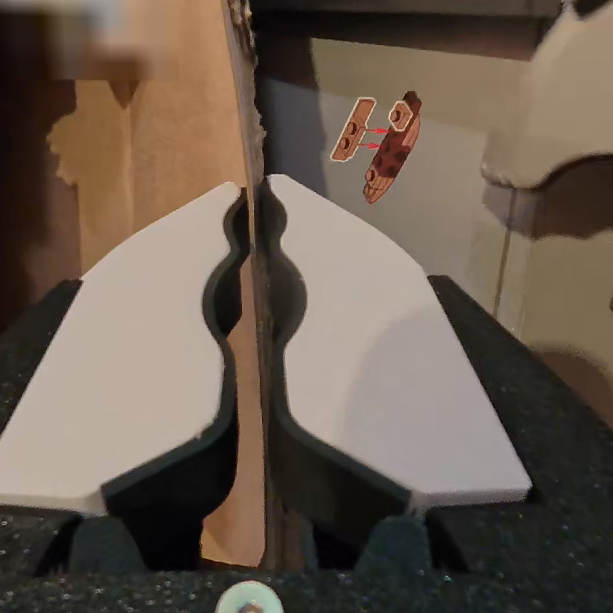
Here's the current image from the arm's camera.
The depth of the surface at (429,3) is 14.1 cm.
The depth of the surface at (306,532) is 19.7 cm.
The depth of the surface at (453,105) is 16.7 cm.
